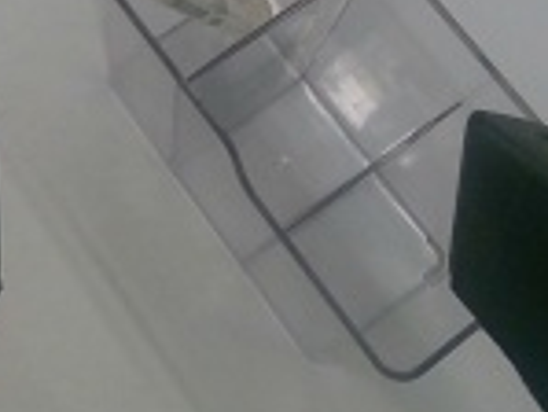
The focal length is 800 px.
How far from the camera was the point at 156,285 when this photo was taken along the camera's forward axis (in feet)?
0.89

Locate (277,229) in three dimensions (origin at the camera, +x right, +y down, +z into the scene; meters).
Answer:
(0.000, 0.005, 0.195)

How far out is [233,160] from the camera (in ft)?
0.60

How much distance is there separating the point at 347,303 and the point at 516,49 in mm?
113

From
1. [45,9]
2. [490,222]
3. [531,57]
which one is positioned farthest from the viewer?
[531,57]

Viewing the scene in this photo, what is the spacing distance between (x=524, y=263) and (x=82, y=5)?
8.90 inches

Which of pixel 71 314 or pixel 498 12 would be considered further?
pixel 498 12

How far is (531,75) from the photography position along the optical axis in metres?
0.30

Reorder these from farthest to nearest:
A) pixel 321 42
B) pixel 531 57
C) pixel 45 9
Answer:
pixel 531 57 > pixel 45 9 > pixel 321 42

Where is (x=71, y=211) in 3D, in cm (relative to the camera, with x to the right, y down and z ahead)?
(-7.0, 0.2, 27.0)

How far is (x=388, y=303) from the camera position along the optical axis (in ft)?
0.93

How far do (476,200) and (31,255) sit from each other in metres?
0.20

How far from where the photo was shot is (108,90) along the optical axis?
0.28 meters

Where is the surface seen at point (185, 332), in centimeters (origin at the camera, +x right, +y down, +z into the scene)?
(-3.0, 4.2, 27.1)

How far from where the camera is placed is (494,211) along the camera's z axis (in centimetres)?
9.8

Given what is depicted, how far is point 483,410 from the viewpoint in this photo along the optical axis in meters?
0.28

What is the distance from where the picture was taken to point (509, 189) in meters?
0.10

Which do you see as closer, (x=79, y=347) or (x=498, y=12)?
(x=79, y=347)

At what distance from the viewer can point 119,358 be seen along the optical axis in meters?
0.27

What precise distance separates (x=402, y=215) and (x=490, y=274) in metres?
0.19

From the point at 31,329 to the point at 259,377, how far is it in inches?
3.02

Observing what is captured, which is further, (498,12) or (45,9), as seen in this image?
(498,12)
